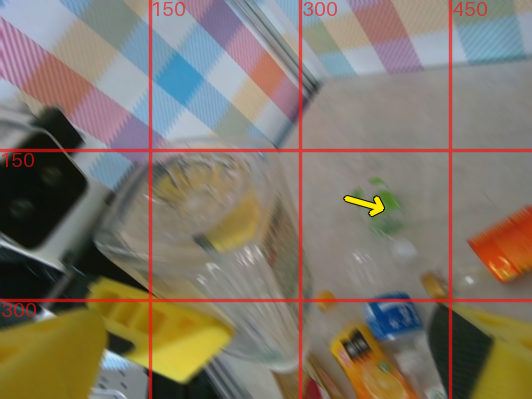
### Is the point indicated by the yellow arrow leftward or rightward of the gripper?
right

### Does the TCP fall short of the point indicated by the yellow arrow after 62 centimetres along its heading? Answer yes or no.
No.

